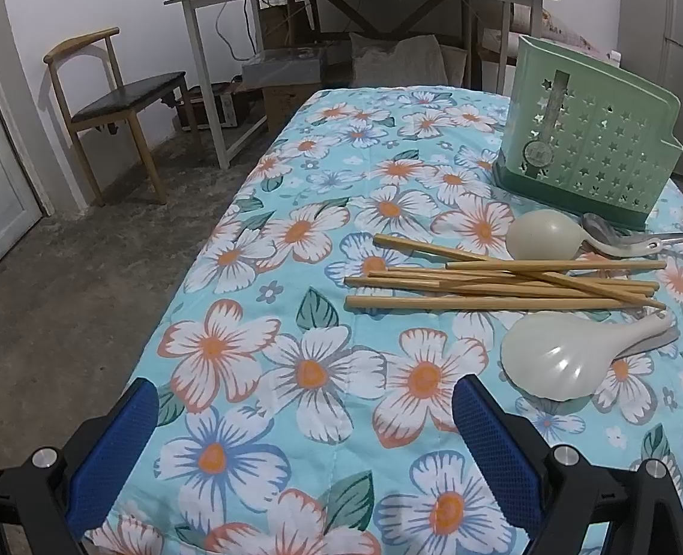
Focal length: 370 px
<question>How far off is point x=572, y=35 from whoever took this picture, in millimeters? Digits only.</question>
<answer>1472</answer>
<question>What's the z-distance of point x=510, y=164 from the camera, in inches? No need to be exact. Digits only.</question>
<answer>12</answer>
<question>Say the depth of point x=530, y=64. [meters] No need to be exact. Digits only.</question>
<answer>0.23</answer>
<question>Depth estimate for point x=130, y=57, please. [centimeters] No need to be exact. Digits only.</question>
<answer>125</answer>
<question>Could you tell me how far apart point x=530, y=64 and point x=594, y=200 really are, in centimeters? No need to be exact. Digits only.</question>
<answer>14</answer>
